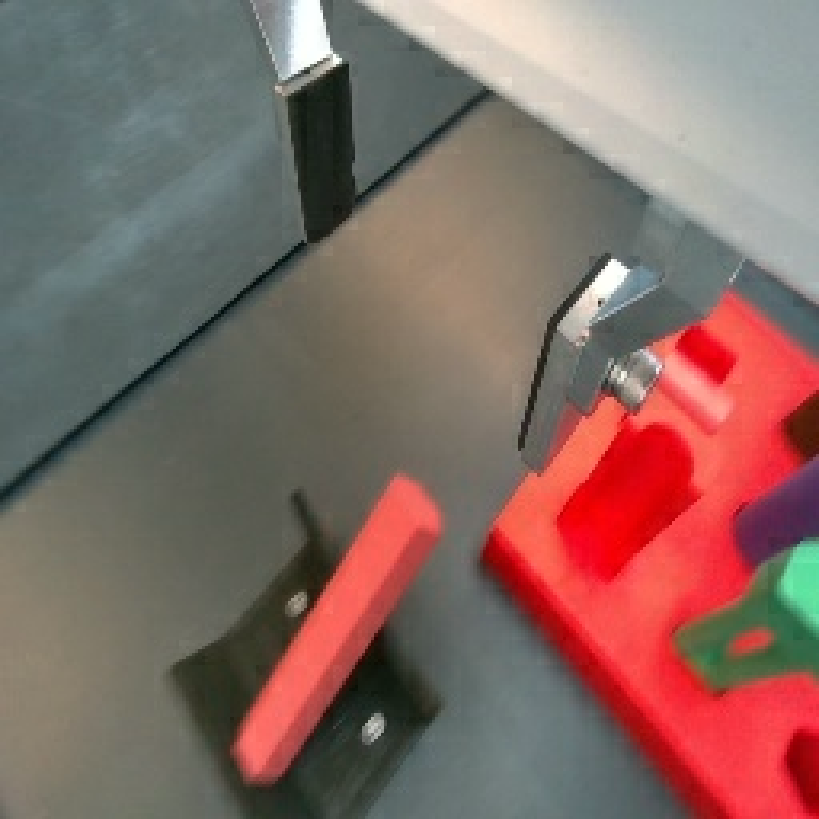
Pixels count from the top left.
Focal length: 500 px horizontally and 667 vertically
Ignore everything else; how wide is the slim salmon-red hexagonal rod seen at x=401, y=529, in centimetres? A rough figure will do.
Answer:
3
